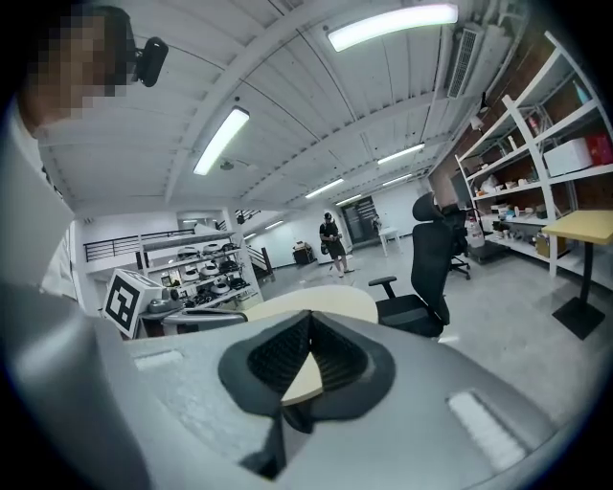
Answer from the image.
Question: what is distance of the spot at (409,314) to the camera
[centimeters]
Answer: Roughly 58.6 centimeters.

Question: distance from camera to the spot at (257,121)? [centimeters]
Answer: Roughly 144.7 centimeters.

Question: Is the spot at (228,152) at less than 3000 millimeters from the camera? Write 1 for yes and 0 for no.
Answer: 1

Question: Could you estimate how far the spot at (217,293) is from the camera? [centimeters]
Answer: Roughly 228.0 centimeters.

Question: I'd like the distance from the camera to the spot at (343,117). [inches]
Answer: Roughly 69.2 inches.

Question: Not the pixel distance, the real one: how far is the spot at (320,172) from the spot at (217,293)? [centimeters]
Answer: Roughly 353.2 centimeters.

